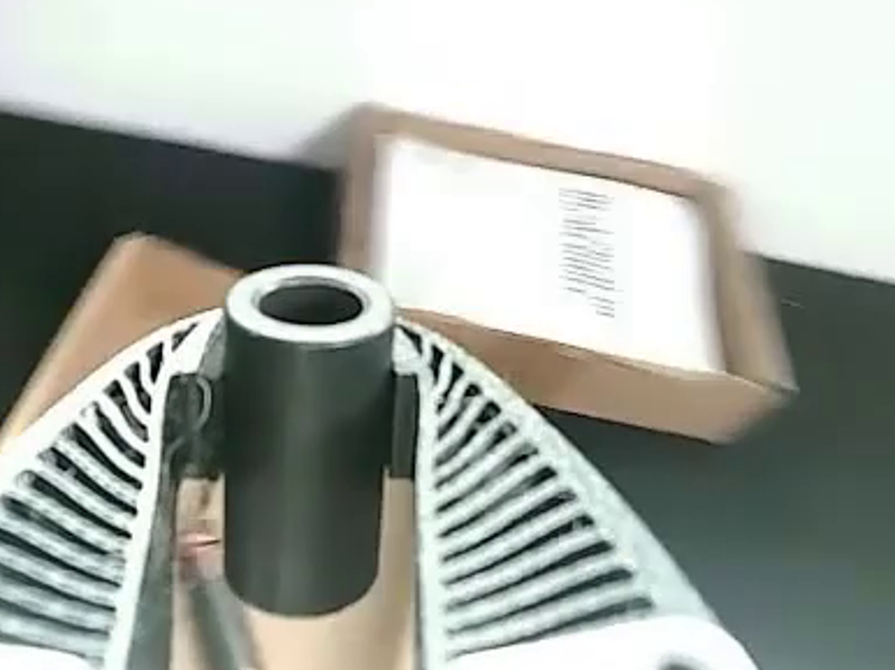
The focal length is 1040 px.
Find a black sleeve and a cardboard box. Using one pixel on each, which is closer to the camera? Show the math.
Black sleeve: at (307, 450), depth ≈ 11.9 cm
Cardboard box: at (110, 300), depth ≈ 42.2 cm
Depths: 11.9 < 42.2
Answer: black sleeve
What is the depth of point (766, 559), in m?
0.445
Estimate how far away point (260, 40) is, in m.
0.473
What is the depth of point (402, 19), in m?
0.459
